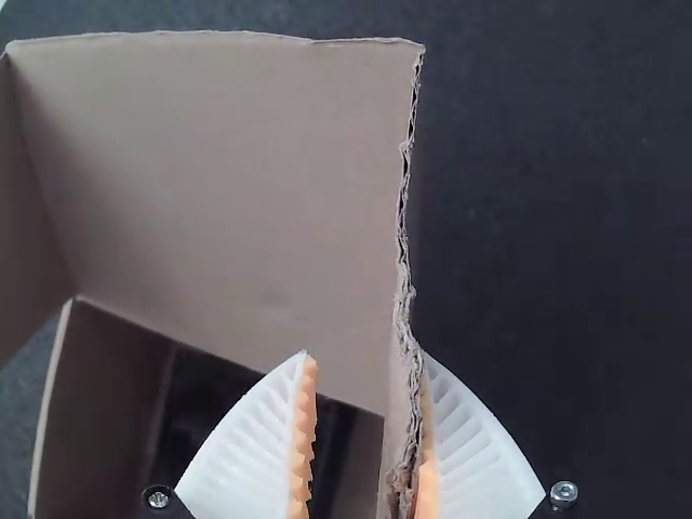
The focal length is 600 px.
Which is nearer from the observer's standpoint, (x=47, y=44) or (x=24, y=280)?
(x=47, y=44)

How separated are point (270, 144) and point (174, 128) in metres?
0.034

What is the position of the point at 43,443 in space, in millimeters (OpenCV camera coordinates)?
(-152, 84, 242)

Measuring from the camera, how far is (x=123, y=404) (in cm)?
29.7

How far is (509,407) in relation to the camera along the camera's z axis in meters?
0.272

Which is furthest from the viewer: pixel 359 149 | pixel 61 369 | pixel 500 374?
pixel 500 374

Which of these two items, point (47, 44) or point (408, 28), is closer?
point (47, 44)

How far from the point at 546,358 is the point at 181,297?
170 mm

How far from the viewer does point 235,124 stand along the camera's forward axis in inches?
6.27

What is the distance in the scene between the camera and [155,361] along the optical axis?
0.319m

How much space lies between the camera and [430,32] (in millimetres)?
328

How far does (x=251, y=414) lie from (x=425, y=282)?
184mm

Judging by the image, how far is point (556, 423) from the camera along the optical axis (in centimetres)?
26.3

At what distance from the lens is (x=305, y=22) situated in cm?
35.6

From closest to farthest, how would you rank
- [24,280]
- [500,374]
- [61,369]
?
1. [24,280]
2. [61,369]
3. [500,374]

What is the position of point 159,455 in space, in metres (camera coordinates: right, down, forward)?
(-0.112, 0.106, 0.313)

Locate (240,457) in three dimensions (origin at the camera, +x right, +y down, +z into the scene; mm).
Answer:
(-23, 37, 112)

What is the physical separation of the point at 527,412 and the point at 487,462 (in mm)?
172

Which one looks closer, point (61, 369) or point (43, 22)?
point (61, 369)

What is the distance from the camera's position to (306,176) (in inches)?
6.33

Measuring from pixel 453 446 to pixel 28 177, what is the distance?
19.2 cm

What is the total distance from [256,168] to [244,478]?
9.1cm

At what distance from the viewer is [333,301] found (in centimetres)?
18.5
